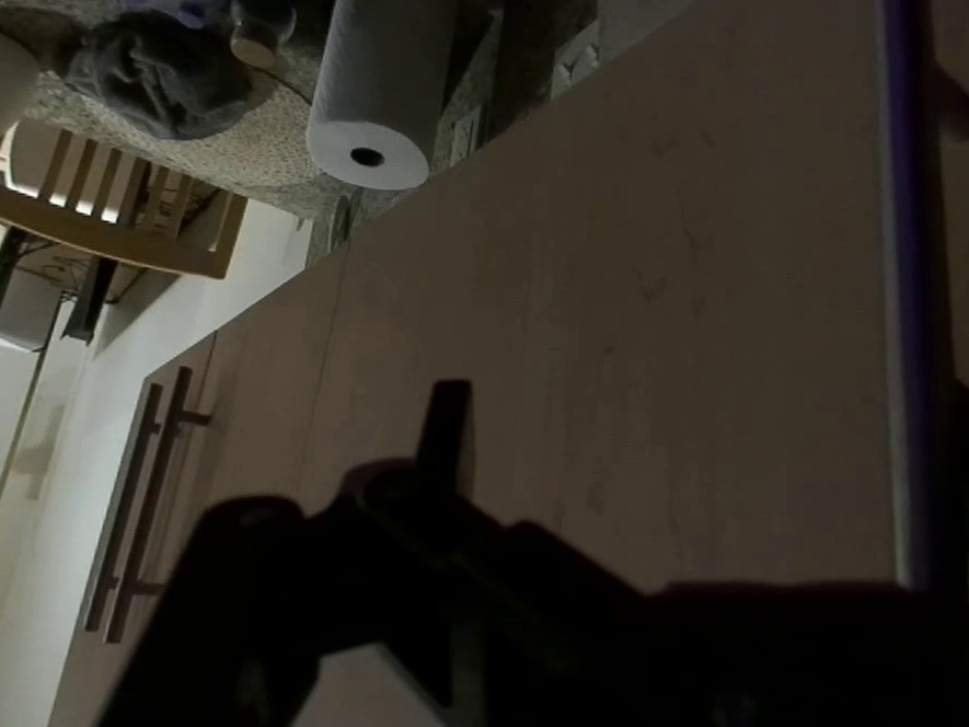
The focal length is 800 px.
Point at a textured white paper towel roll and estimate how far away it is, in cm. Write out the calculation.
Location: (378, 101)
Edges: (325, 48), (445, 73)
Apparent size = √((445 − 325)² + (73 − 48)²) = 123 px
Real size ≈ 14.8 cm
Distance = focal length × real size ÷ apparent size = 800 × 14.8 ÷ 123 = 96.3 cm
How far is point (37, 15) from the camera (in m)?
1.061
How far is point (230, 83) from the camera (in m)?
1.097
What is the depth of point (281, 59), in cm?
110.1
